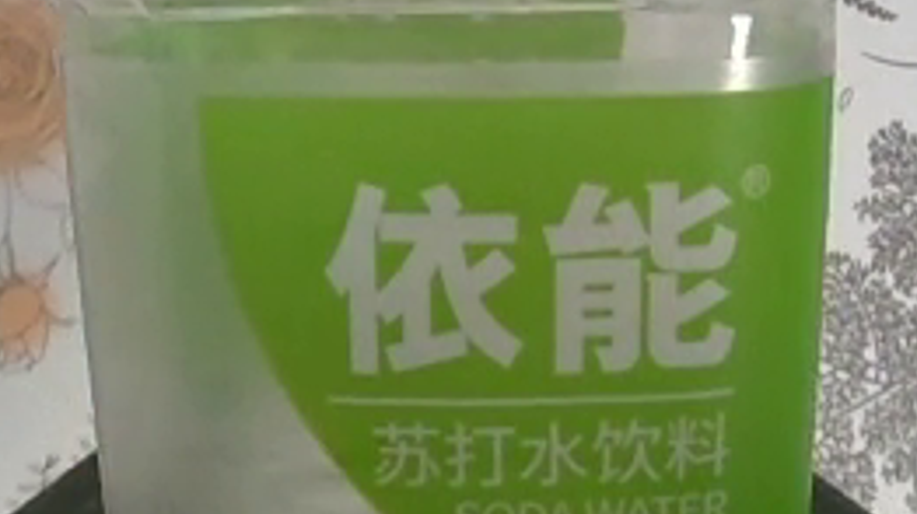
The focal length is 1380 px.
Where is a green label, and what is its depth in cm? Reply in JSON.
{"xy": [533, 309], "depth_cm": 8.7}
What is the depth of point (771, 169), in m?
0.09
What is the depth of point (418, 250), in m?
0.09
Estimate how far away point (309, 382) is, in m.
0.09
